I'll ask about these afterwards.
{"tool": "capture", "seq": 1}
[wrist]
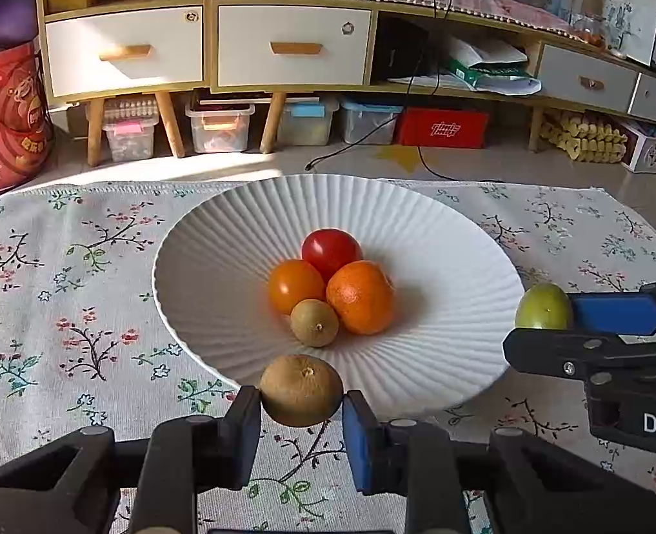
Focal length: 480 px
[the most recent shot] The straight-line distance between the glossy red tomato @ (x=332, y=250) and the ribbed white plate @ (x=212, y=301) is 75mm.
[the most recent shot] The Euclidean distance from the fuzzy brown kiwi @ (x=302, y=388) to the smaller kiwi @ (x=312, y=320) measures 101mm.
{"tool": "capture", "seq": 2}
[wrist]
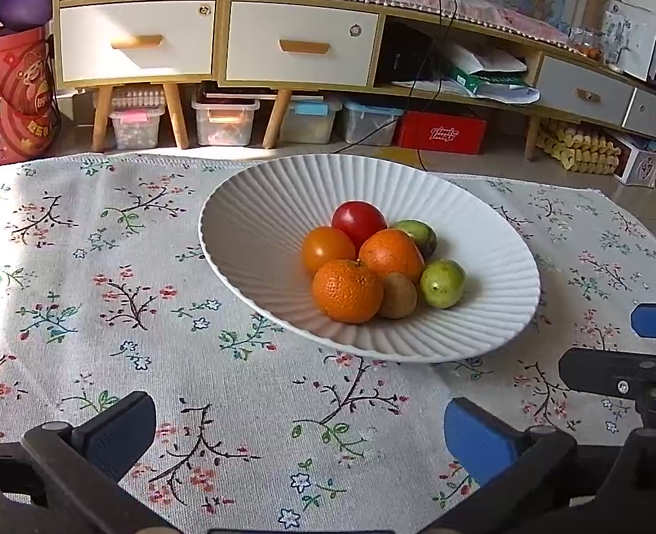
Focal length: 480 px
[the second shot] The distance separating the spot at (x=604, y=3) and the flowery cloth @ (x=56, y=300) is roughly 1941mm.
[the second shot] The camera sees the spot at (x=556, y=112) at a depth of 1337mm.
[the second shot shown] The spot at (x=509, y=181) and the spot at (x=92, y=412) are 470mm apart.
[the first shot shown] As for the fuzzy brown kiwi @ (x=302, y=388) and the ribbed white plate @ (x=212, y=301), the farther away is the ribbed white plate.
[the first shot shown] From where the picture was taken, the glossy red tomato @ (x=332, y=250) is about 277mm away.
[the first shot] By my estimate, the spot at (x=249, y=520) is 179mm from the camera.
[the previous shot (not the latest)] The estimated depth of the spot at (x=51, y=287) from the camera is 275mm.
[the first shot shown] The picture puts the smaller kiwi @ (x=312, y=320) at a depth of 243mm.
